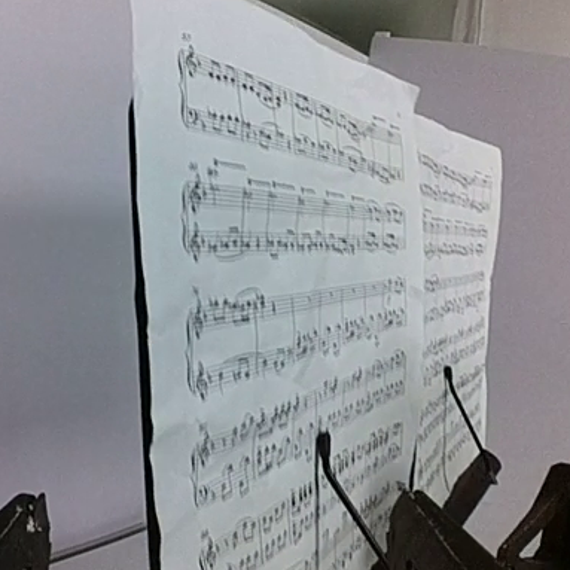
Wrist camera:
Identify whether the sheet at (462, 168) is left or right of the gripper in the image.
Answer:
right
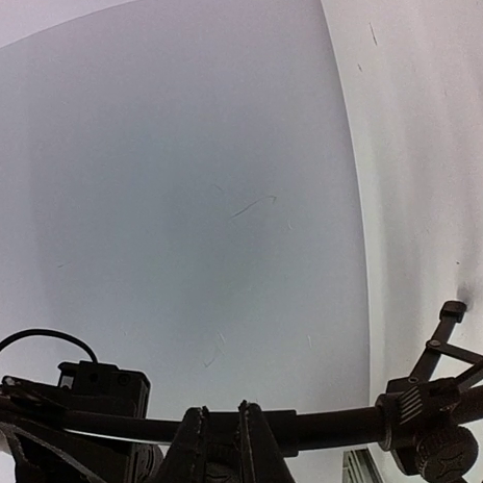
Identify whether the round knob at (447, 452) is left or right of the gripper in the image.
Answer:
right
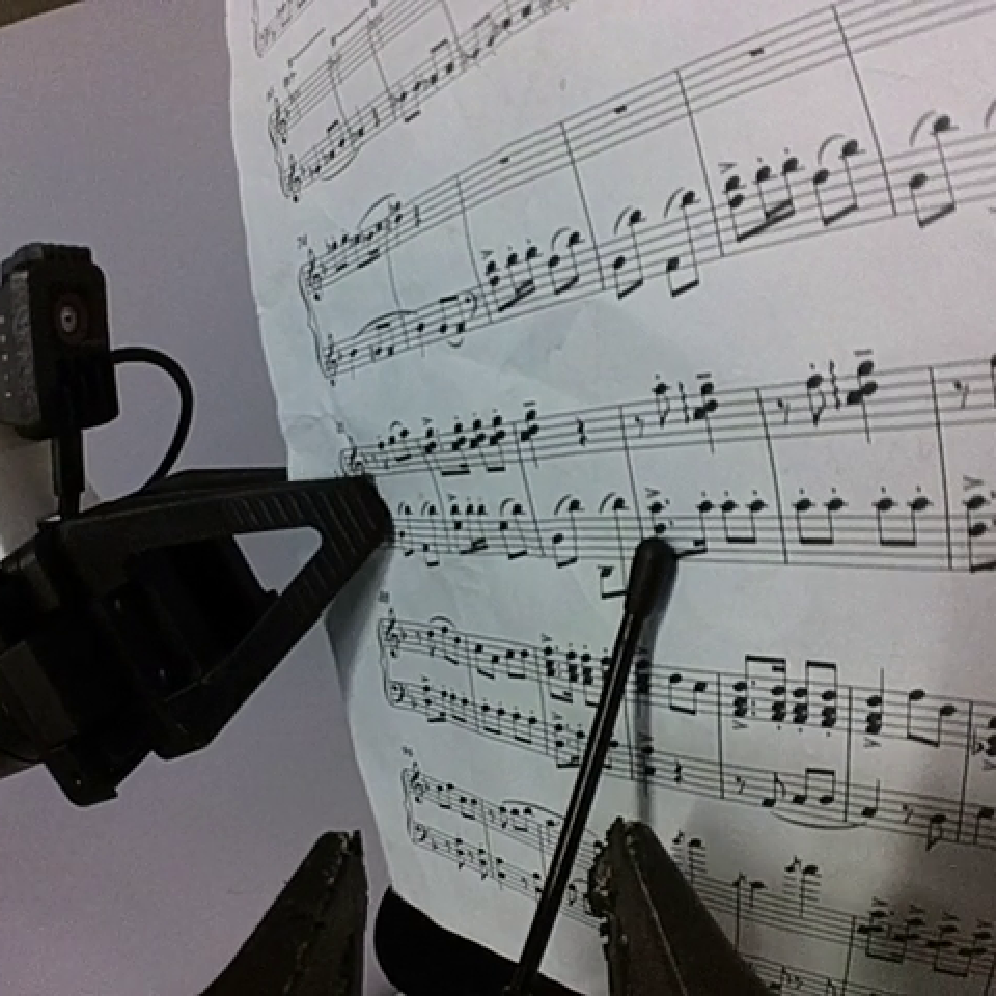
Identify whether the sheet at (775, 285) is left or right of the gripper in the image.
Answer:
right
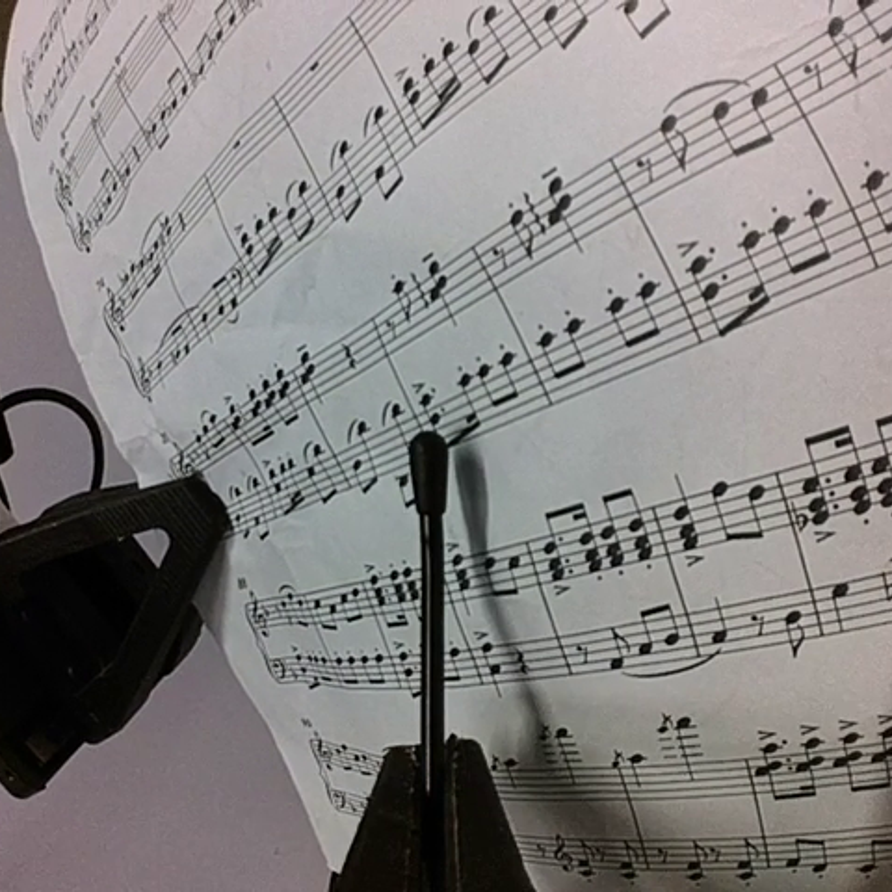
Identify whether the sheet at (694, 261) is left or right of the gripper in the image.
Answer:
right
